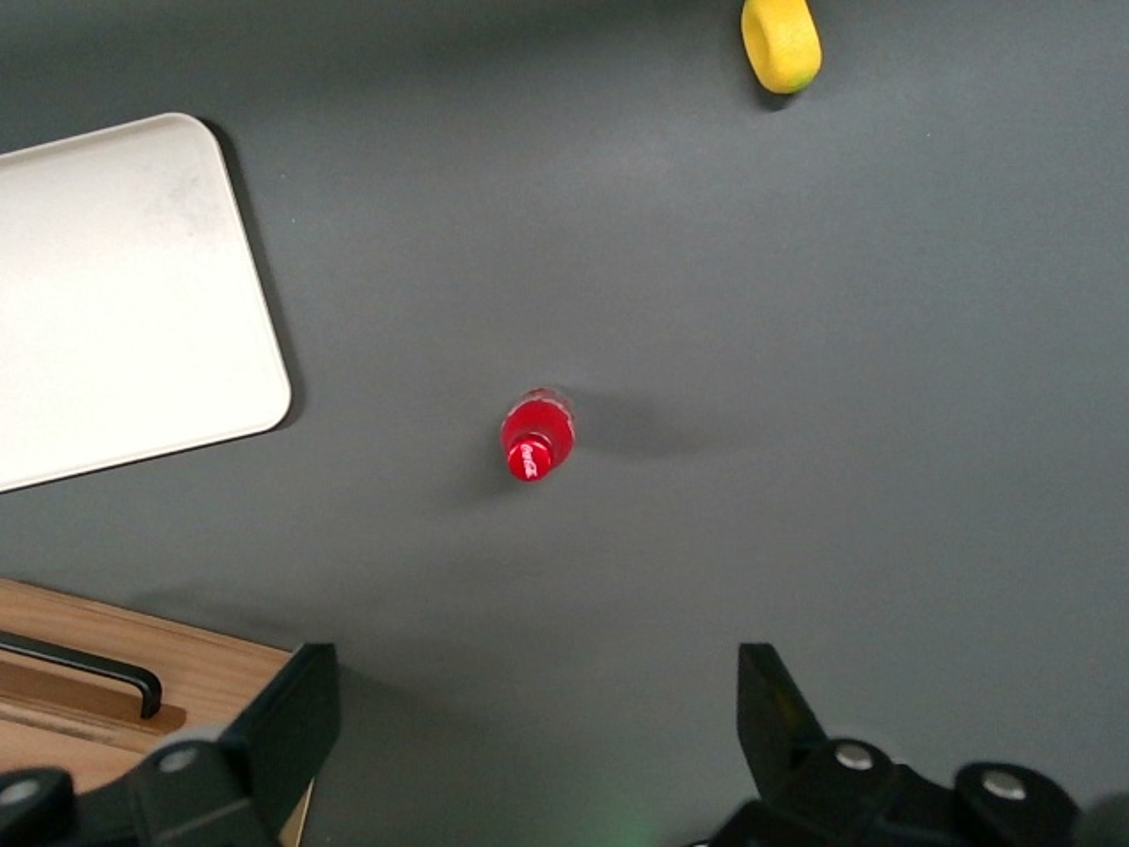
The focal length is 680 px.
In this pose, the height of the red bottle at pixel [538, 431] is 18.1 centimetres.
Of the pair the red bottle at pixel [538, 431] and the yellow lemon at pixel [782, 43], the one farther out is the yellow lemon.
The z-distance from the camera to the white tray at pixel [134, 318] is 58.7 centimetres.
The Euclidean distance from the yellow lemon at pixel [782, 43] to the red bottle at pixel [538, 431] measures 35.7 centimetres.
